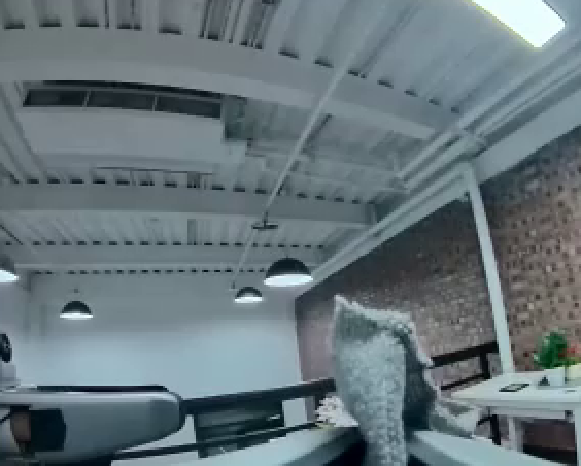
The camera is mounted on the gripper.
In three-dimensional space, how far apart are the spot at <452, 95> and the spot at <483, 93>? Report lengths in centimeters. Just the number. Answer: 26.6
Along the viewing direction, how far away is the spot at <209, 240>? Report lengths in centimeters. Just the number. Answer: 517.4
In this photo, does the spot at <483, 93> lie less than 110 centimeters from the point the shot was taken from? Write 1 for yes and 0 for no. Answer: 0
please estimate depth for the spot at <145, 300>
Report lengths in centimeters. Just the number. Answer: 620.0
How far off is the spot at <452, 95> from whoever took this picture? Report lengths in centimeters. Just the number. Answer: 225.4
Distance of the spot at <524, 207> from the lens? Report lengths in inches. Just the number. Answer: 76.7
